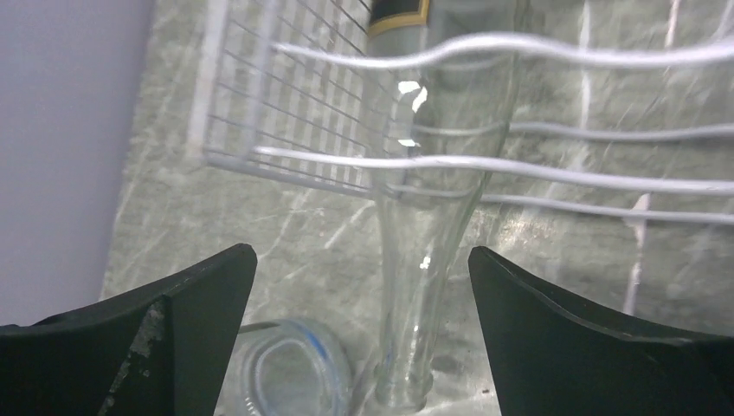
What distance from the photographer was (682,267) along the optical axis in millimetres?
181

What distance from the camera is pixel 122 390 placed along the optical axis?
0.075 meters

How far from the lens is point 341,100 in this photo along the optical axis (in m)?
0.295

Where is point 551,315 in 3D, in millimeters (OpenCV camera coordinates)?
(39, 24, 81)

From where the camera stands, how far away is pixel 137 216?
1.375 ft

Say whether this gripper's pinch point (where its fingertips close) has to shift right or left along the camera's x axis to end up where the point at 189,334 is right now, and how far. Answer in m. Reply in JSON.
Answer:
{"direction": "left", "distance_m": 0.044}

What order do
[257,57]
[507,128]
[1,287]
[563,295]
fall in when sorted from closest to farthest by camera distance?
[563,295] < [257,57] < [507,128] < [1,287]

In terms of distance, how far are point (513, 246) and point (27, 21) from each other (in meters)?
0.520

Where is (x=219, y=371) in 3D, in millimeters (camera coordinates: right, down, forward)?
(-50, 53, 120)

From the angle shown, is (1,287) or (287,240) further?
(1,287)

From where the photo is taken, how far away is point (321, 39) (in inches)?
12.28

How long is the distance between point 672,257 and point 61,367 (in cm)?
23.3

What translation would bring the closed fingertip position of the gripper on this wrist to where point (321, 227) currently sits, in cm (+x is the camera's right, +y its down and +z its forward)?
(-3.5, -0.2, 14.1)

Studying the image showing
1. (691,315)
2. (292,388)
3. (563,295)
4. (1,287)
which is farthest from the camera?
(1,287)

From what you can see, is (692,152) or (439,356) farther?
(439,356)

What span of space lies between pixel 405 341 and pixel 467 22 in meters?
0.215

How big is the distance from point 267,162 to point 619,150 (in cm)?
18.1

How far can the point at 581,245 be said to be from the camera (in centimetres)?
20.3

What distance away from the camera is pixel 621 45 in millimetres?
204

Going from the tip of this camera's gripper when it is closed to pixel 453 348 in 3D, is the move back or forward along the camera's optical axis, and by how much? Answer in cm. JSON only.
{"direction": "forward", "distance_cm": 8.1}

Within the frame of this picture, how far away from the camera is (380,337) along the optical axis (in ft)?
0.836

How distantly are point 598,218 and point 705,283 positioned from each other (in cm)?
5.3

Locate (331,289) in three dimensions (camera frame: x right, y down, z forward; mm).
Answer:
(-32, 61, 280)

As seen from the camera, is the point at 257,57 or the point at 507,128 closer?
the point at 257,57

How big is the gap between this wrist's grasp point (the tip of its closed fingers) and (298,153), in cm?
5.3

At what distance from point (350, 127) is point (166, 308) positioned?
0.707 feet

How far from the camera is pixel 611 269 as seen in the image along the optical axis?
195 millimetres
